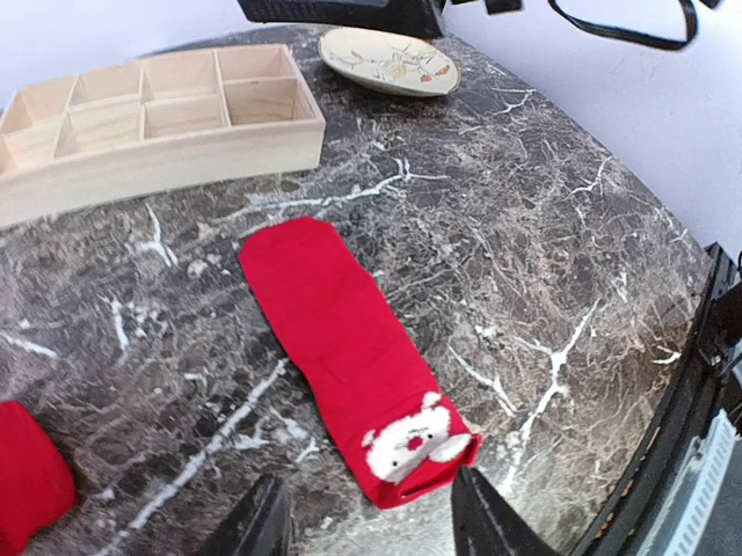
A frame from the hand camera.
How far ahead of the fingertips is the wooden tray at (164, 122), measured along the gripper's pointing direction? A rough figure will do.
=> 12 inches along the approach axis.
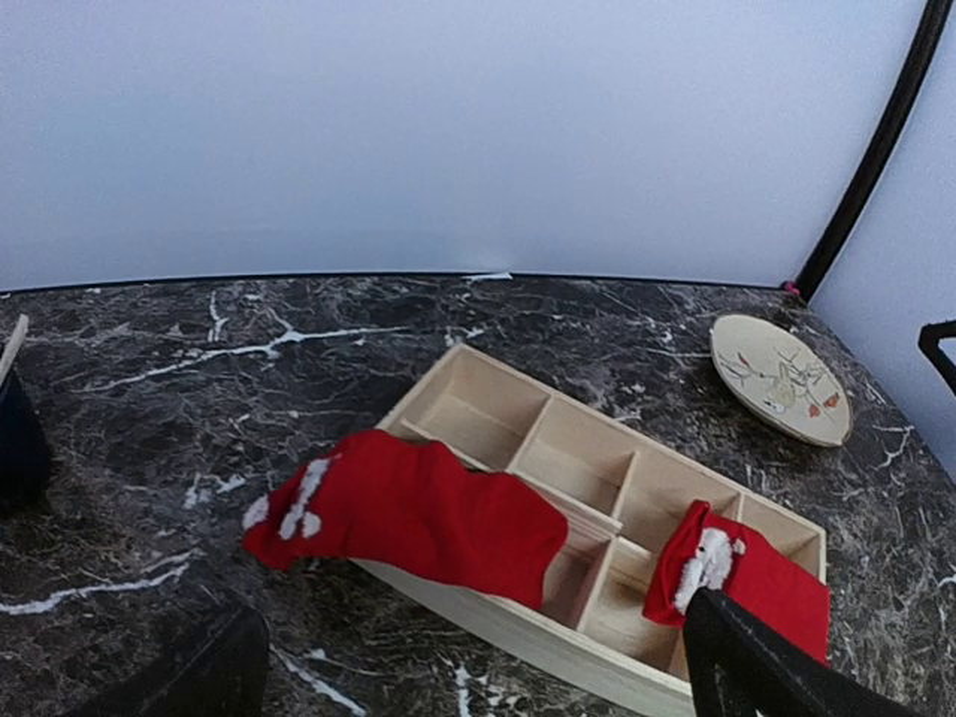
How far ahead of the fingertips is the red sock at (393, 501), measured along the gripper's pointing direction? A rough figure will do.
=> 5 inches along the approach axis.
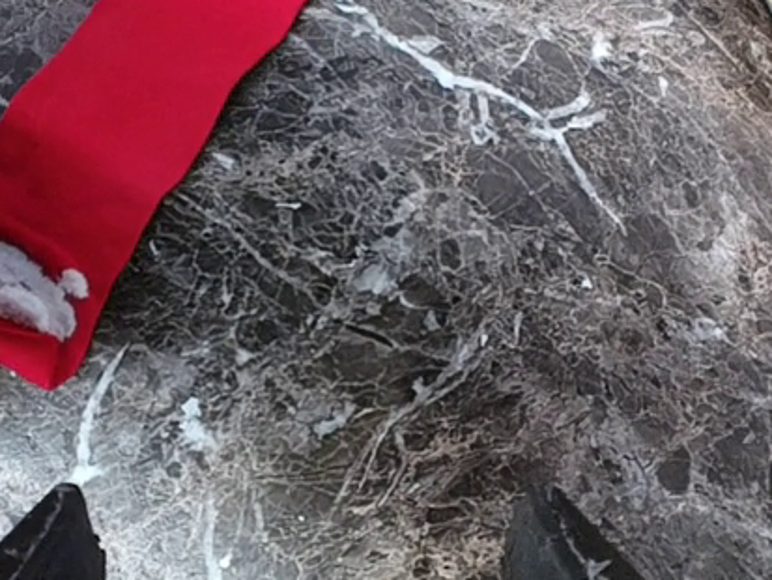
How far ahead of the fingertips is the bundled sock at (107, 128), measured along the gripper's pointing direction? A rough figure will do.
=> 7 inches along the approach axis.
